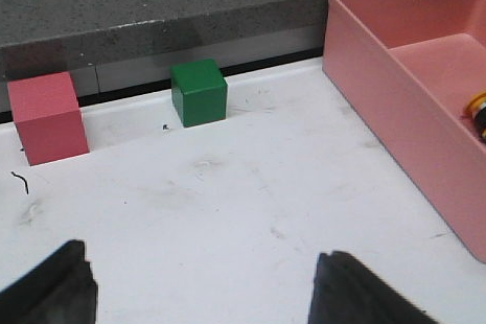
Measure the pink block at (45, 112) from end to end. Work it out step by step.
Physical size ~ 8.2 cm
Edges: (38, 77), (56, 159)
Apparent size = sqrt((56 - 38)**2 + (159 - 77)**2) = 84 px
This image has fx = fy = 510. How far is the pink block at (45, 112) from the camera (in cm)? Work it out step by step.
Depth = focal length * physical size / apparent size = 510 * 8.2 / 84 = 49.8 cm
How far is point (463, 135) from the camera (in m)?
0.417
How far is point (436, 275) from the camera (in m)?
0.438
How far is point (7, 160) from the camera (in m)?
0.516
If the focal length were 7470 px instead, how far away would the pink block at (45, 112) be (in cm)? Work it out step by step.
Depth = focal length * physical size / apparent size = 7470 * 8.2 / 84 = 729.2 cm
